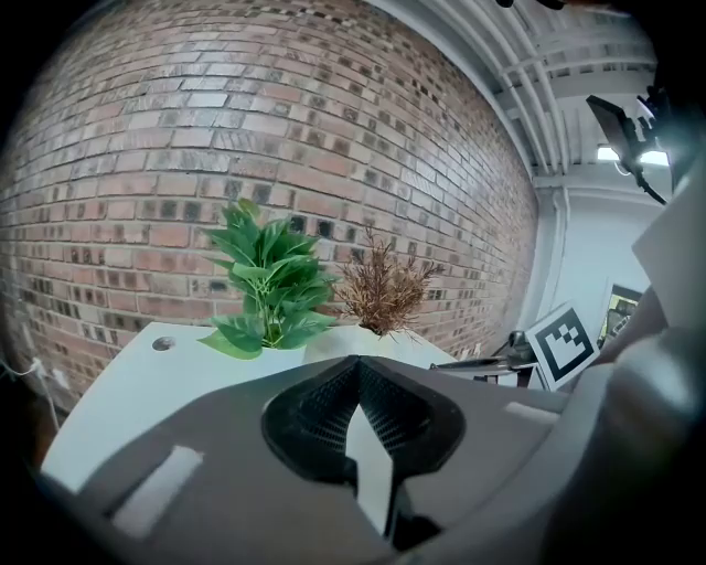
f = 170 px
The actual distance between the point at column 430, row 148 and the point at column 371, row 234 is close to 458 millimetres.
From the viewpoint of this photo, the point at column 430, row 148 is 526 millimetres away.
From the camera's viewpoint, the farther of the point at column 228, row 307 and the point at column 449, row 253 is the point at column 449, row 253.
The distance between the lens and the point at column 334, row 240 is 453 millimetres.
